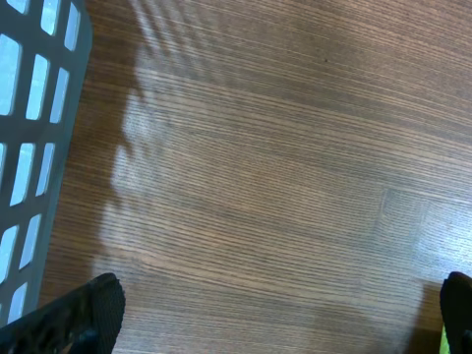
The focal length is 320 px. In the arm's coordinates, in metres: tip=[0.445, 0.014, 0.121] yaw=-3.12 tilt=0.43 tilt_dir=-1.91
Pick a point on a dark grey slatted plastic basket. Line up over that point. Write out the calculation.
Dark grey slatted plastic basket: pixel (29, 142)
Spot straight below the gripper: (252, 215)
Gap right in the image ≈ -0.111 m
Gap up in the image ≈ 0.046 m
Image right, in the arm's axes = (cos(yaw), sin(yaw)) = (cos(-3.12), sin(-3.12)) = (-1.000, -0.022)
Image up, in the arm's axes = (-sin(yaw), cos(yaw)) = (0.022, -1.000)
Move = gap right × image right + gap up × image up = -0.111 × (-1.000, -0.022) + 0.046 × (0.022, -1.000) = (0.112, -0.044) m
Goal = tip + move = (0.445, 0.014) + (0.112, -0.044) = (0.557, -0.030) m
Length of the move = √(0.112² + (-0.044)²) = 0.120 m
Lined up before moving (within 0.02 m)? 0.120 ≥ 0.02, so no
